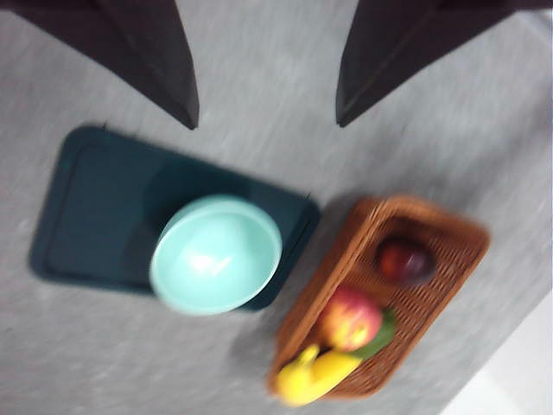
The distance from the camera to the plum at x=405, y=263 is 45.7 centimeters.
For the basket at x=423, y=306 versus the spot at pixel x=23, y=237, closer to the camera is the spot at pixel x=23, y=237.
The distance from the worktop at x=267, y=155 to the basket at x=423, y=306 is 30.9 centimeters.
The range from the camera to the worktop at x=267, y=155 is 39.2 centimeters.
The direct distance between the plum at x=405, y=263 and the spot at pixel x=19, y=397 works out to 47.3 centimeters.
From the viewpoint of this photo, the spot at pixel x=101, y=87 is 31.5 centimeters away.
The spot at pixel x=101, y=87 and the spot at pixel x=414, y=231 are 39.2 centimeters apart.
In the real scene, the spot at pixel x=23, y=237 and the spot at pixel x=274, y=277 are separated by 26.5 centimeters, point to point.
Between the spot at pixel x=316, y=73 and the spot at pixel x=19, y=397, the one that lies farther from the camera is the spot at pixel x=19, y=397.
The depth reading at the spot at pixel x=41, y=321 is 40.7 centimeters.
